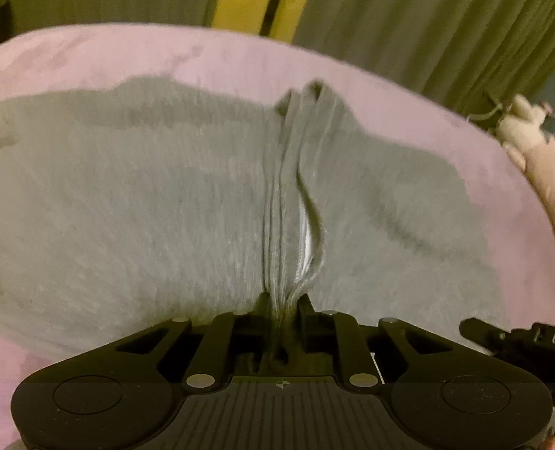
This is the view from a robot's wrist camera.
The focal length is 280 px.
What's the z-distance of pixel (507, 135) from the camera, in inches? Roughly is fine. Reply in plain English. Around 23 inches.
What's the z-distance of pixel (454, 99) from the camera, in inches? Roughly is fine. Reply in plain English. Around 44 inches.
What's the z-distance of pixel (284, 79) from the camera, in inches? Roughly is fine. Reply in plain English. Around 15 inches.
What's the z-distance of pixel (480, 88) from the camera, in inches? Roughly is fine. Reply in plain English. Around 41 inches.
What's the z-distance of pixel (78, 79) from the camera, in inches? Roughly is fine. Reply in plain English. Around 11 inches.
